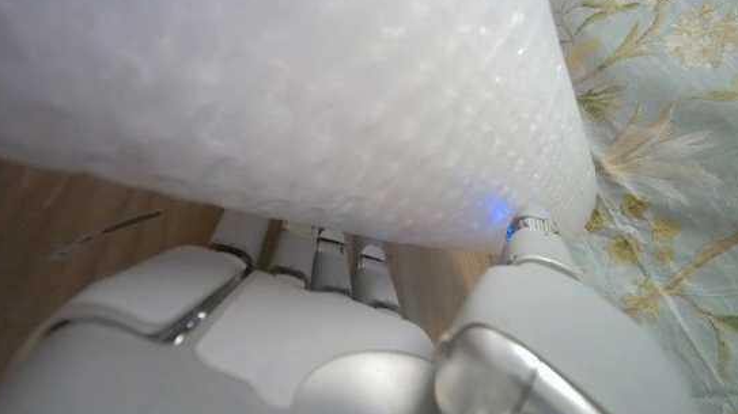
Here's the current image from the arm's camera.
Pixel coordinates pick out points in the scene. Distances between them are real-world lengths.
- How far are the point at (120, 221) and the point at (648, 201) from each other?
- 51.4 cm.
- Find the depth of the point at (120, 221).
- 11.3 cm.
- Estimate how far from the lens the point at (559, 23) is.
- 52.4 cm.
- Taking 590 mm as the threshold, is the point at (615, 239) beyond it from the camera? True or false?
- False.
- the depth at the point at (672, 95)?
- 39.0 cm.
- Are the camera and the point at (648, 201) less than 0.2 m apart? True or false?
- False.
